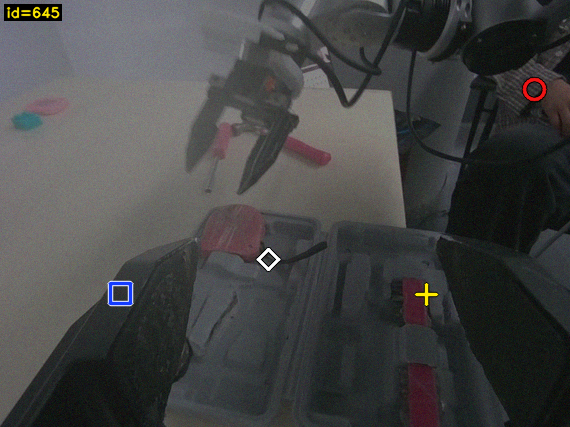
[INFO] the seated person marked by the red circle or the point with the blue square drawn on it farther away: seated person marked by the red circle
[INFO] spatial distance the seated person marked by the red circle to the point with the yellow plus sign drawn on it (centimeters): 84.8
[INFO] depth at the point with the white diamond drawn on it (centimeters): 30.8
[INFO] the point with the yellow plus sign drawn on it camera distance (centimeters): 27.5
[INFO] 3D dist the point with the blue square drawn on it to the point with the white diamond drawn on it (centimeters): 24.4
